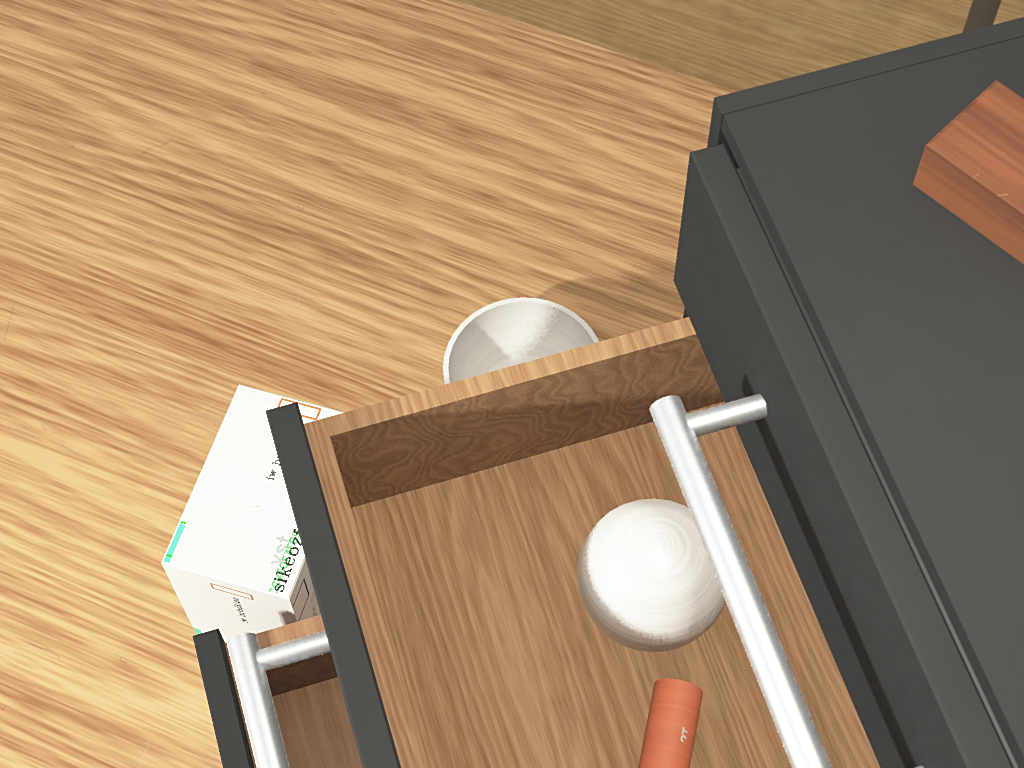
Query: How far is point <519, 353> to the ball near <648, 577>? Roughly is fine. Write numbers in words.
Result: Seventeen inches
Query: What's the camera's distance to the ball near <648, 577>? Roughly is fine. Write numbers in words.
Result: Twenty-four inches
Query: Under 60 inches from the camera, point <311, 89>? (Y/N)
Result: Y
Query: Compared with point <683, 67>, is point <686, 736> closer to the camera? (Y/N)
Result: Y
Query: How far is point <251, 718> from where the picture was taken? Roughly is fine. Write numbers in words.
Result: Twenty-three inches
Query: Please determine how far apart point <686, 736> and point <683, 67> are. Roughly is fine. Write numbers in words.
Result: Sixty-one inches
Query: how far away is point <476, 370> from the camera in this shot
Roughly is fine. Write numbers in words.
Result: Forty inches
